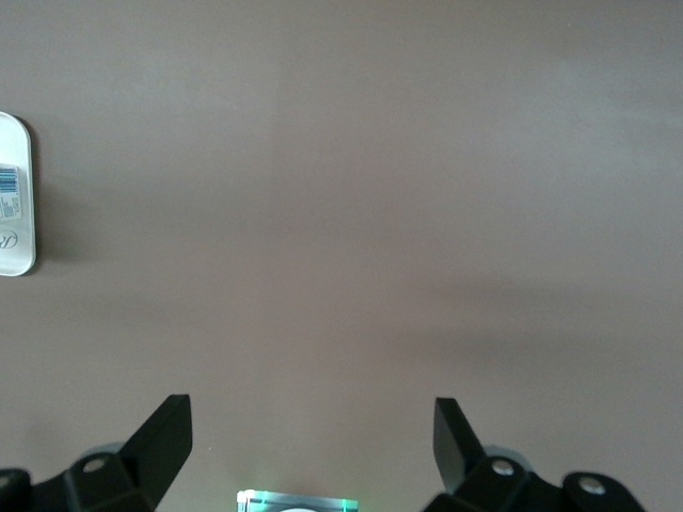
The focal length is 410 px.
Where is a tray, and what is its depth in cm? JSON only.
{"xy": [19, 252], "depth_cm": 56.4}
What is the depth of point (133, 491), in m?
0.10
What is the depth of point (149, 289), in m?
0.59
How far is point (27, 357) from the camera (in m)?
0.61
